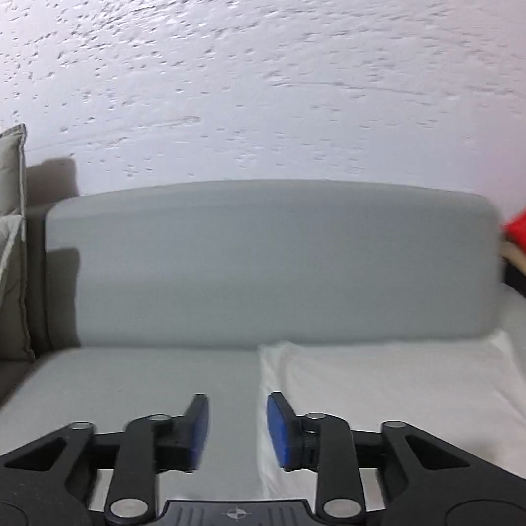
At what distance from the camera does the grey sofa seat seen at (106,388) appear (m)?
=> Roughly 0.516 meters.
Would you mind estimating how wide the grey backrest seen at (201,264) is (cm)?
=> Roughly 26.4 centimeters.
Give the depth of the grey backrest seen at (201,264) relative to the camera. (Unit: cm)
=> Roughly 58.2 centimeters.
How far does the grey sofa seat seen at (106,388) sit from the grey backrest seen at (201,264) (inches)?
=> Roughly 9.6 inches.
